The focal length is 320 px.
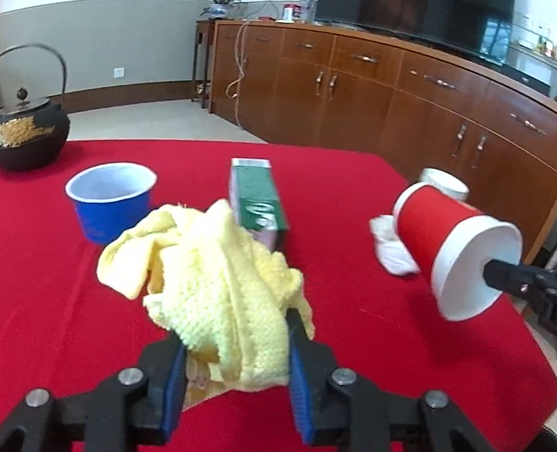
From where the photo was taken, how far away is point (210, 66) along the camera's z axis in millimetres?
2183

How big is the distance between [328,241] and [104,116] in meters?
2.350

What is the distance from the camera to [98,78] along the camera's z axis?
2.066 metres

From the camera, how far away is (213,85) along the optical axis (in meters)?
2.200

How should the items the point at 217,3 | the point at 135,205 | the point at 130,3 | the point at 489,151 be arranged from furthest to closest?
the point at 217,3 > the point at 130,3 > the point at 489,151 > the point at 135,205

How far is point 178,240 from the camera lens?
112 millimetres

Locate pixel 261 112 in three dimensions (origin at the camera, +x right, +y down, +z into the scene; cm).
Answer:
(-9.4, -70.5, 187.2)

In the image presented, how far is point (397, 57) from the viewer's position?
110.5 cm

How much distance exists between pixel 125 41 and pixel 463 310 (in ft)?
9.110

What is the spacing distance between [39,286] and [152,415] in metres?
0.217

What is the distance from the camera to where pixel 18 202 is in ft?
0.943

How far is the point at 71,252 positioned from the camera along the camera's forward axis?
0.794 ft

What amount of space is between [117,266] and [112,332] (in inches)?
4.16

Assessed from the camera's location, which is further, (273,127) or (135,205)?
(273,127)

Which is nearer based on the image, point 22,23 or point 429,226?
point 429,226

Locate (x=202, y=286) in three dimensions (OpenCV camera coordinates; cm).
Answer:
(-2.3, 1.9, 9.4)

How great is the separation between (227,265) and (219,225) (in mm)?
18

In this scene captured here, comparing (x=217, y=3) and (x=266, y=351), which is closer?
(x=266, y=351)

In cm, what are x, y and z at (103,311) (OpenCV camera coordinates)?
(-12.7, 6.3, 19.9)

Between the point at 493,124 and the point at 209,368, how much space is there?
1196 mm

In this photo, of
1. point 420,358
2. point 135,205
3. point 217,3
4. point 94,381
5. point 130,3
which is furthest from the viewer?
point 217,3

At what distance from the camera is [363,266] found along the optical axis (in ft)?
0.981

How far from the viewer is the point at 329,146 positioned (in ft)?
5.040
